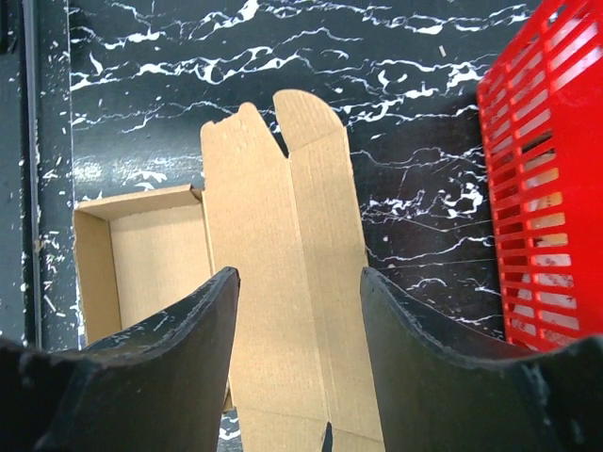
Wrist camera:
(1) Would taping a card over the right half of the image leave the basket at (541, 91) mostly uncovered?
Solution: no
(2) If one sentence says the basket at (541, 91) is not left of centre and another says the basket at (541, 91) is not right of centre, which sentence is wrong, the second or the first?
Solution: the second
